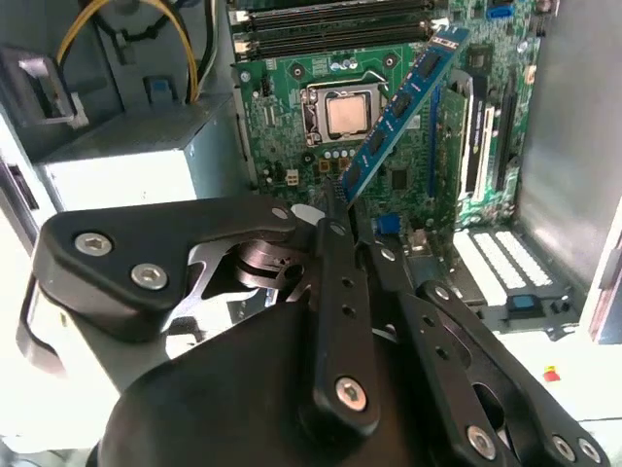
the spot at 71,368 to the spot at 275,418 straight line (meters) = 0.043
range delta the spot at 310,170 minus the spot at 404,107 (meters) = 0.206
3D dist the spot at 427,177 to the spot at 404,107 (meters) = 0.219
measured depth of the spot at 169,315 (meters) = 0.074
